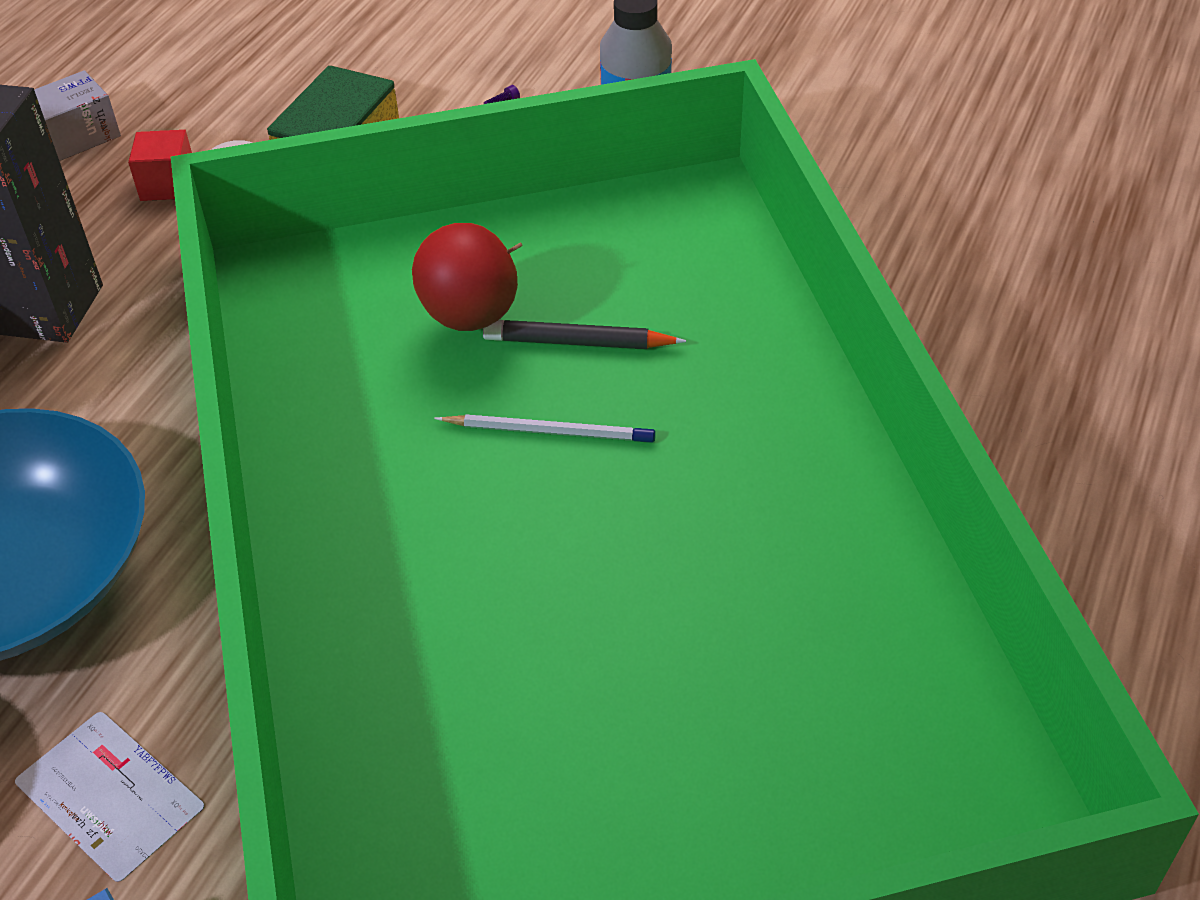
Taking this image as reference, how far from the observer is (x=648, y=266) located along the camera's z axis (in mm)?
1002

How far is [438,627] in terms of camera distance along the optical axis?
2.645 feet

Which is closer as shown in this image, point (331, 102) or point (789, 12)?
point (331, 102)

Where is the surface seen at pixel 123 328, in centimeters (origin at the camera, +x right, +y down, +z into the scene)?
(-31.1, -7.9, 97.6)

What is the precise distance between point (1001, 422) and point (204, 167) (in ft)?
1.744

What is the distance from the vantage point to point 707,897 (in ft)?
2.292

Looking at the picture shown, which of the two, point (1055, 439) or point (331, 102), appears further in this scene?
point (331, 102)

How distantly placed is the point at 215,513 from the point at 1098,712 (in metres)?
0.444

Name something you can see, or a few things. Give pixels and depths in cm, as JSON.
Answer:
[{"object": "block", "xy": [156, 162], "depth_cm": 104.1}, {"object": "card", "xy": [109, 795], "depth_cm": 74.4}]

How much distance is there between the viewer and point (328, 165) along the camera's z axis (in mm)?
998

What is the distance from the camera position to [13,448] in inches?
34.32

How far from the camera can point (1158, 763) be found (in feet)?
2.165

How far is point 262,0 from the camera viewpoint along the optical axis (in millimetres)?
1244

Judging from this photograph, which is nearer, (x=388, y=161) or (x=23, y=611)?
(x=23, y=611)

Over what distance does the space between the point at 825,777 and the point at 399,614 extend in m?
0.243

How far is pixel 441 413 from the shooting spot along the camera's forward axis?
0.914 meters

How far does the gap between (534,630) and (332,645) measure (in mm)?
108

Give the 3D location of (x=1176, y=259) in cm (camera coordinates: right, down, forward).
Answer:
(38.5, -12.7, 99.9)
